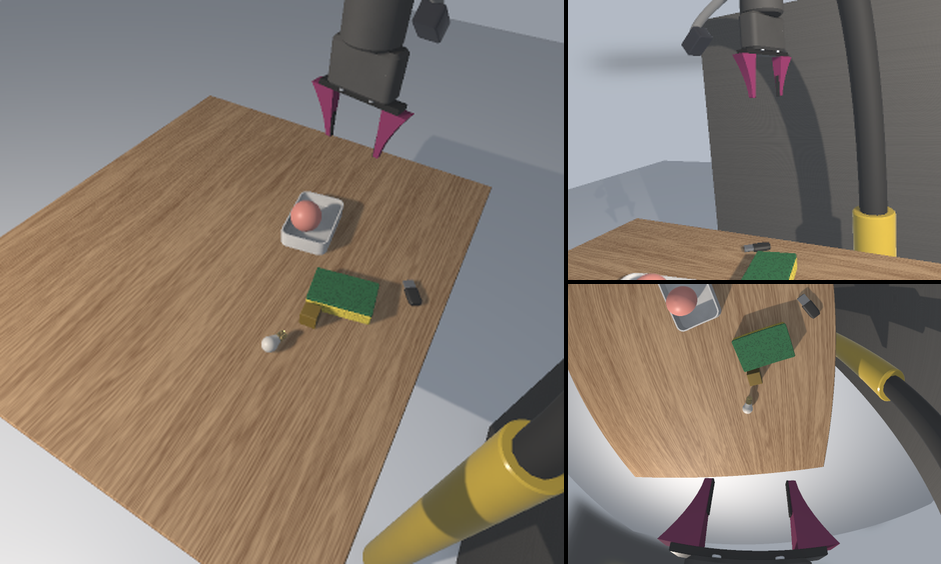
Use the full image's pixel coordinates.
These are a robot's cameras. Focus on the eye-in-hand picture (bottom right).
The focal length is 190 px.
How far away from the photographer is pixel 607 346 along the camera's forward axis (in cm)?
32.4

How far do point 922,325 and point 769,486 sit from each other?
84.66 inches

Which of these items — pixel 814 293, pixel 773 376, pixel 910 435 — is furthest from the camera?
pixel 910 435

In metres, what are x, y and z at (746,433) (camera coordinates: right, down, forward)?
(-0.021, 0.025, 0.484)

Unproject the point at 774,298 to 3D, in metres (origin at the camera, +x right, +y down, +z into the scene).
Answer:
(0.037, -0.230, 0.287)

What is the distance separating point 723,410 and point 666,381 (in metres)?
0.154

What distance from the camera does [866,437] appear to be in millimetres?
1688

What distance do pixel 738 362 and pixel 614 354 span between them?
0.313 meters

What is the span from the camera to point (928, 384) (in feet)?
1.277

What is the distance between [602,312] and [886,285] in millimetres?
910

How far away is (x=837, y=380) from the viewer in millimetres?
1329

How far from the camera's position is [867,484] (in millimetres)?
2257

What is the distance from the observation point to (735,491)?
7.456 feet

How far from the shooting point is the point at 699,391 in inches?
16.08

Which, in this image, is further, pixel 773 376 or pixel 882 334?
pixel 882 334

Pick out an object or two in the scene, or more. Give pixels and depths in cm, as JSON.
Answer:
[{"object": "plug", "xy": [808, 306], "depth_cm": 28.4}, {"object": "cube", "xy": [754, 376], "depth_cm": 36.0}, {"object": "ball", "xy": [681, 301], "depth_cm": 24.0}, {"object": "bulb", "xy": [748, 405], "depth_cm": 40.9}, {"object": "tray", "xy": [702, 307], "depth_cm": 29.3}, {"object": "sponge", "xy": [764, 346], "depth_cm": 32.1}]

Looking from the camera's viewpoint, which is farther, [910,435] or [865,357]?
[910,435]

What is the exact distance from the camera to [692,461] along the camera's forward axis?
55.8 centimetres
